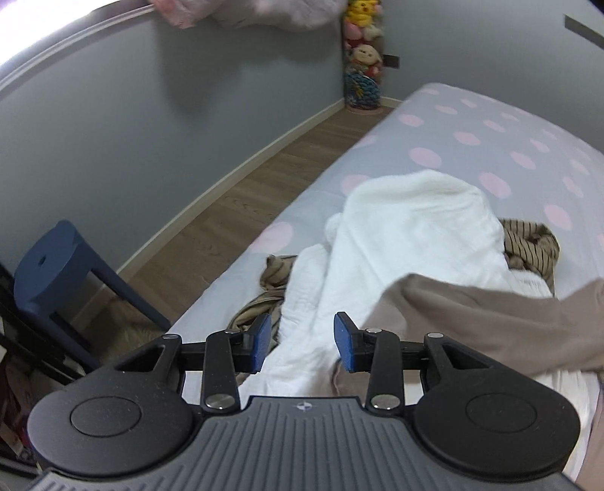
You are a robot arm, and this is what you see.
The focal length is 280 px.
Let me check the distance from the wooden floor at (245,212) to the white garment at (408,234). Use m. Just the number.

0.932

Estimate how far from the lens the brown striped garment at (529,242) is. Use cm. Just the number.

29.3

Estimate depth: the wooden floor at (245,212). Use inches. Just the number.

43.9

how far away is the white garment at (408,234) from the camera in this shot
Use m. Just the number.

0.259

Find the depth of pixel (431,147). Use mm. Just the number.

498

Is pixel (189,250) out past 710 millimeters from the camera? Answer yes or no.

Yes

